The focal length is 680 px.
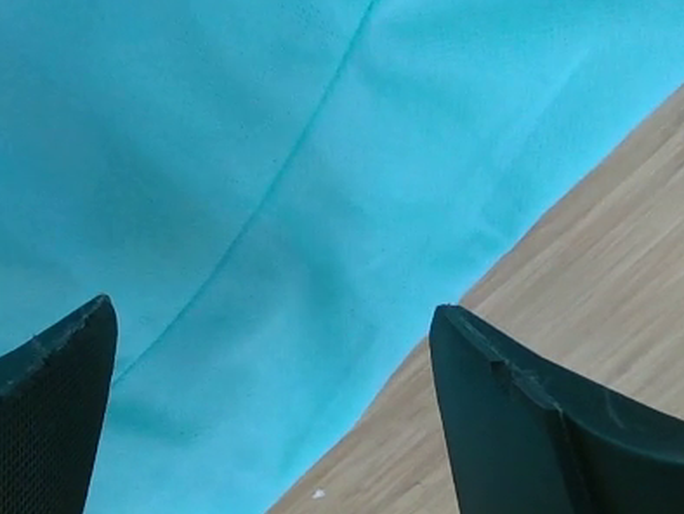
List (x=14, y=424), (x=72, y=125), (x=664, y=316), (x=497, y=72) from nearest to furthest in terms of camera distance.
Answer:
(x=14, y=424) → (x=72, y=125) → (x=497, y=72) → (x=664, y=316)

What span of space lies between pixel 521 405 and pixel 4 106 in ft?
0.455

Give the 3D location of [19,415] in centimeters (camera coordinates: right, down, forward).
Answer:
(-4.4, 2.2, 9.2)

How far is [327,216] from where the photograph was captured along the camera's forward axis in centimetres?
19.5

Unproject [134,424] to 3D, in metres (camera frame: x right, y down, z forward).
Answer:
(-0.063, 0.050, 0.203)

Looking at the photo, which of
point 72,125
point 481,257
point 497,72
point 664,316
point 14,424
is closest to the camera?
point 14,424

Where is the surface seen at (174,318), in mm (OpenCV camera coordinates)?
(-49, 18, 195)

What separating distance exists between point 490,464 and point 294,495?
0.144 meters

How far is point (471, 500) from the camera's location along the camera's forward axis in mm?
124

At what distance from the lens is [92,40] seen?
0.522 ft

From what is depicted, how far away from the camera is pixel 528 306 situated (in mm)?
232

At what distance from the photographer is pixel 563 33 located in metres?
0.192

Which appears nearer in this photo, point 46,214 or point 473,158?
point 46,214

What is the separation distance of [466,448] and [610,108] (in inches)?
4.79

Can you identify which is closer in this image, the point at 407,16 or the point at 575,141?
the point at 407,16

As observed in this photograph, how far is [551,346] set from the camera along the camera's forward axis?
24.0cm

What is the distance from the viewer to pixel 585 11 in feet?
0.629

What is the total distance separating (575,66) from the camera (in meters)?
0.196

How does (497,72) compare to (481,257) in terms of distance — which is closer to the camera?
(497,72)

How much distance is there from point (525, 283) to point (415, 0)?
10.0 centimetres

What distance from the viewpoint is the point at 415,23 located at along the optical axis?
0.180 meters

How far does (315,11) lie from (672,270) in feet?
0.502

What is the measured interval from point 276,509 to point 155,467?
0.176 feet
